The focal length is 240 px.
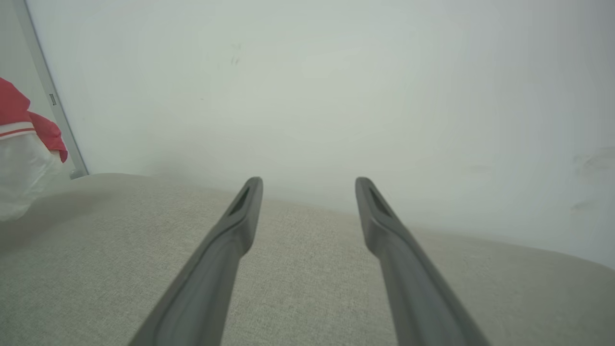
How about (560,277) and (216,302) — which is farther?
(560,277)

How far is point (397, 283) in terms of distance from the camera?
0.217ft

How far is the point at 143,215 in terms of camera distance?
39.5 centimetres

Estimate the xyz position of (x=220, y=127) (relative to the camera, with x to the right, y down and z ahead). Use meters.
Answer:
(-0.221, -0.114, 0.609)

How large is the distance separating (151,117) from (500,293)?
846 mm

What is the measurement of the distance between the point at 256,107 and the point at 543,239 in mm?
698

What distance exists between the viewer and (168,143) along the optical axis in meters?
0.686

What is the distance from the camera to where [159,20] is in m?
0.545

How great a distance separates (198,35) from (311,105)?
30.9 centimetres

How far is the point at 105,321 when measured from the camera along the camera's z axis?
0.747ft

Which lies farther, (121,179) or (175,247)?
(121,179)

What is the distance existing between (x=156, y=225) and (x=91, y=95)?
641 millimetres

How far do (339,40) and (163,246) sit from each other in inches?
18.32

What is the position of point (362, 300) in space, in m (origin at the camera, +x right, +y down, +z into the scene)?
(0.064, 0.145, 0.258)

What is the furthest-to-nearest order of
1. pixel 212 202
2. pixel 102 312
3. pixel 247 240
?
pixel 212 202 → pixel 102 312 → pixel 247 240

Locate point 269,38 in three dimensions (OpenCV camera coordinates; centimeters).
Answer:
(-7.7, -27.9, 48.8)

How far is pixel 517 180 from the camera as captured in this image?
451mm

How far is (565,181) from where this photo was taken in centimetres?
42.3

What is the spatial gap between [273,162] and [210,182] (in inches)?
8.90

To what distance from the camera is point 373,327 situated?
23.1 cm

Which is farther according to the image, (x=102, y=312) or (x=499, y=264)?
(x=499, y=264)

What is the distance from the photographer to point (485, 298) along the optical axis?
265 millimetres

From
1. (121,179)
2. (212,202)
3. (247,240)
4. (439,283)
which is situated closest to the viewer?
(439,283)
